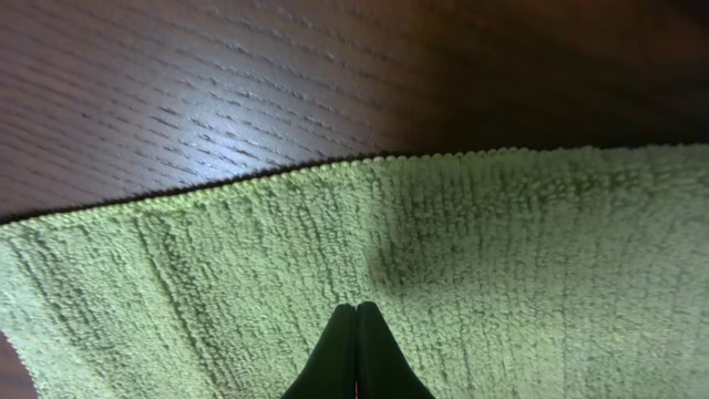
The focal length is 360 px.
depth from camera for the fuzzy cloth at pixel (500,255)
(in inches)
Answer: 3.9 inches.
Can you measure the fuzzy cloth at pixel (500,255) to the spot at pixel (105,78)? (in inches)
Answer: 4.5 inches.
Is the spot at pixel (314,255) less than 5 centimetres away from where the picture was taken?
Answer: No.
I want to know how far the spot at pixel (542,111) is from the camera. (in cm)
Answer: 8.6 centimetres.
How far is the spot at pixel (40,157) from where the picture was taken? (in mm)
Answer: 105 millimetres.
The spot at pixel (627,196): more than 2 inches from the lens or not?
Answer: Yes.
